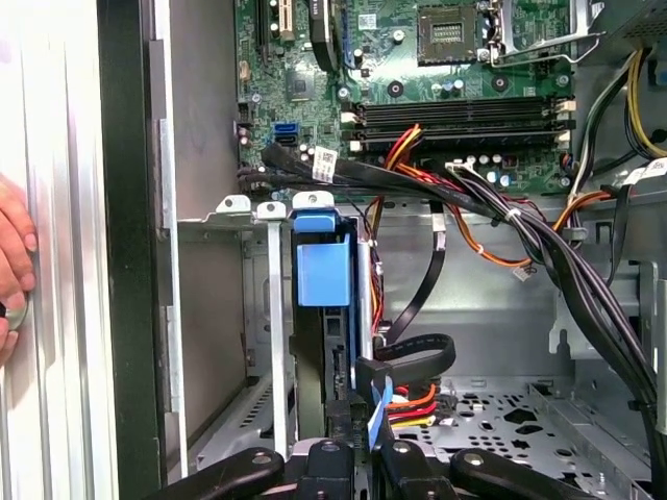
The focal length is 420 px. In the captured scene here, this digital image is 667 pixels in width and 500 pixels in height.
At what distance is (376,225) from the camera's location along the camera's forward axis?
0.858 ft

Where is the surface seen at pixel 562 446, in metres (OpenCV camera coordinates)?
(0.130, 0.108, 0.230)

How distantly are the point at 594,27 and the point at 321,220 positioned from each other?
0.788 ft

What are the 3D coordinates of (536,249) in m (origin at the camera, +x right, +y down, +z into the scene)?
(0.116, -0.003, 0.234)

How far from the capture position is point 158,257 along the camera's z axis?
16.7 centimetres

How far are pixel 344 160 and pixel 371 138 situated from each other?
0.066 metres

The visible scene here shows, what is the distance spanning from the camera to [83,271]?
1.160 feet

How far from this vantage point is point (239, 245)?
0.328 m

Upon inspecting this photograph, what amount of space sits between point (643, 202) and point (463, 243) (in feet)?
0.406

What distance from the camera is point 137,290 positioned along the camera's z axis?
0.164 m

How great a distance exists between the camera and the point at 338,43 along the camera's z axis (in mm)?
275

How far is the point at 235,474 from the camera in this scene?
96 mm

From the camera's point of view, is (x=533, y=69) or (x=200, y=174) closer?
(x=200, y=174)

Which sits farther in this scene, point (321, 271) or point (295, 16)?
point (295, 16)

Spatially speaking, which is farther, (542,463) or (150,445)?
(542,463)

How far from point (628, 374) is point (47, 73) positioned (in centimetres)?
46.2

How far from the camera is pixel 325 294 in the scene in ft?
0.568

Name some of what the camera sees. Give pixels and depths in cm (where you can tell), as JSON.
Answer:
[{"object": "black wire", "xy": [424, 368]}, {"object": "disk", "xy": [321, 273], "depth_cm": 17.3}]
